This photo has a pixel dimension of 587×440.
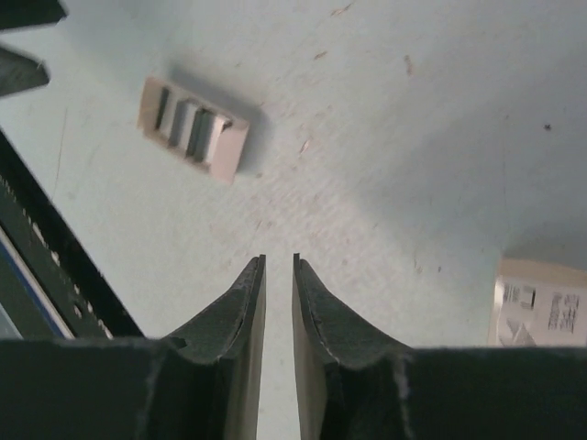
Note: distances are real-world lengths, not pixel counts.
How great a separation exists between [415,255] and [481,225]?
0.095ft

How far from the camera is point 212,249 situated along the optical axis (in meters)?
0.226

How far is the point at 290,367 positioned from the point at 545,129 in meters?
0.167

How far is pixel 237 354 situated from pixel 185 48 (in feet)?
0.588

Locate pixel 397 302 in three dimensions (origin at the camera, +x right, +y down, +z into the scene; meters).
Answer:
(0.047, 0.037, 0.181)

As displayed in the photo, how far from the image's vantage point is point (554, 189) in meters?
0.142

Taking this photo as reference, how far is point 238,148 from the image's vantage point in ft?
0.606

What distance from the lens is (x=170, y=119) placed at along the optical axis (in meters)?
0.203

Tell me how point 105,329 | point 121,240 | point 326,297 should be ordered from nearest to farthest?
point 326,297 → point 121,240 → point 105,329

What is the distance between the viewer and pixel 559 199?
14.2cm

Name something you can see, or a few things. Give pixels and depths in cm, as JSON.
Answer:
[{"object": "small white printed box", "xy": [544, 301], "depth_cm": 13.6}]

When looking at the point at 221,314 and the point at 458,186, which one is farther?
the point at 458,186

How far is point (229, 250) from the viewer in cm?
22.0

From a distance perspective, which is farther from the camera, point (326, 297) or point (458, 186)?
point (458, 186)

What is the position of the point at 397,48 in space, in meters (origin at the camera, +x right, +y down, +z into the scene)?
(0.040, -0.066, 0.153)

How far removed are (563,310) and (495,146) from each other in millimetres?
61

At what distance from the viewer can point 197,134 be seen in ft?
0.653

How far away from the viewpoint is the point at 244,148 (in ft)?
0.648
